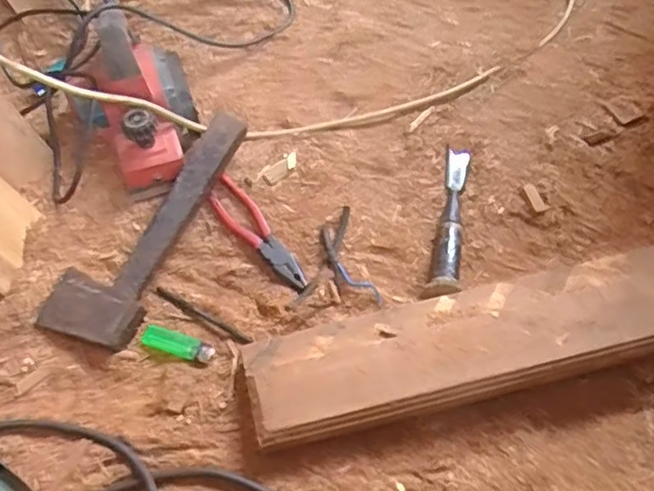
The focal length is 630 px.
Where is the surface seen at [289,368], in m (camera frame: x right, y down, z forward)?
(-0.040, 0.131, 0.674)

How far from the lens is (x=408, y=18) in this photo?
1.019 meters

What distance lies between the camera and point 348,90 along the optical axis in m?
0.931

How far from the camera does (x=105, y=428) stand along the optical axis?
68.6 cm

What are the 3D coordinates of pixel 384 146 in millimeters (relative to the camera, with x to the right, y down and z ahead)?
(80, -138, 882)

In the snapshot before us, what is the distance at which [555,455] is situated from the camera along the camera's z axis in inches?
27.17

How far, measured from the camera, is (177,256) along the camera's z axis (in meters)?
0.787

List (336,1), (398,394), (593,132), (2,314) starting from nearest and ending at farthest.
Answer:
(398,394) < (2,314) < (593,132) < (336,1)

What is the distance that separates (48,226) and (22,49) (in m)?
0.369

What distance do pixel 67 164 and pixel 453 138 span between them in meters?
0.531

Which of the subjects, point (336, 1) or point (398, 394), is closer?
point (398, 394)

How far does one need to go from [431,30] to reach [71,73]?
0.546m

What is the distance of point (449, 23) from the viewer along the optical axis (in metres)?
1.018

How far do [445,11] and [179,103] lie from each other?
0.469 meters

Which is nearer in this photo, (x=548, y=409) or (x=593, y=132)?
(x=548, y=409)

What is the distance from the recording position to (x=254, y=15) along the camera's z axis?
100.2 centimetres

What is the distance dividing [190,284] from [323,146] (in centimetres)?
26.3

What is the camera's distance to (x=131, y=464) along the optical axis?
66.8cm

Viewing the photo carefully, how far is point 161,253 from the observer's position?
767 mm

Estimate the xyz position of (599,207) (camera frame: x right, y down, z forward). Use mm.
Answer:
(362, -50, 840)

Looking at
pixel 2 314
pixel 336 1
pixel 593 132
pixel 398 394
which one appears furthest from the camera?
pixel 336 1

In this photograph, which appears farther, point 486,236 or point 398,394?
point 486,236

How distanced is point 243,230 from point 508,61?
488 mm
